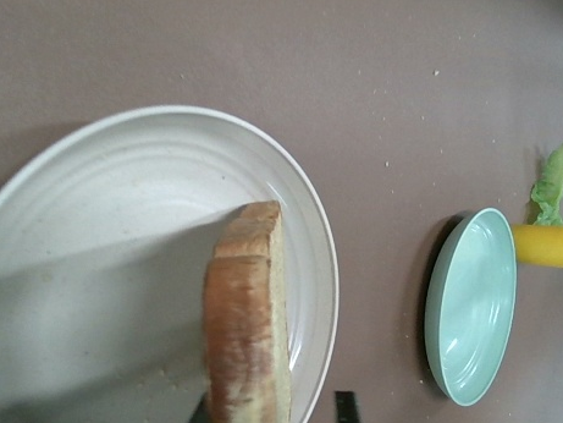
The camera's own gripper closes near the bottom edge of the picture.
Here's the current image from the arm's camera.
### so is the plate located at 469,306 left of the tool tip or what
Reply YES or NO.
NO

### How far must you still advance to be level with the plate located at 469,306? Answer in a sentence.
Moving straight along its axis, the tool tip reaches the level of the plate located at 469,306 after 34.4 cm.

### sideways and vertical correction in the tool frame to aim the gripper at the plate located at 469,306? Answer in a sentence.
Aligning the claw with the plate located at 469,306 in the end effector's frame takes 18.3 cm right and 4.1 cm down.

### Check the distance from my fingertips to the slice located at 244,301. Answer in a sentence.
The distance from the fingertips to the slice located at 244,301 is 7.4 cm.

